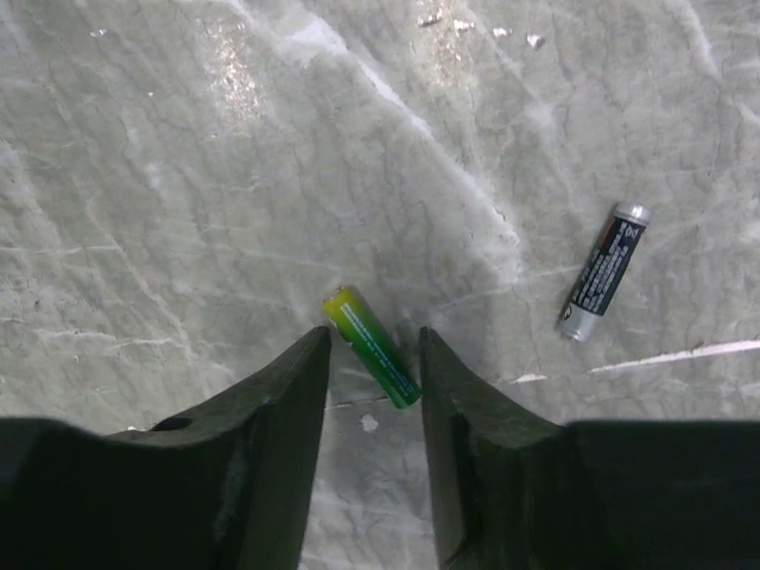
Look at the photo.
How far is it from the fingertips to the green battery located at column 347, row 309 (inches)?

The fingertips are 0.5 inches from the green battery located at column 347, row 309.

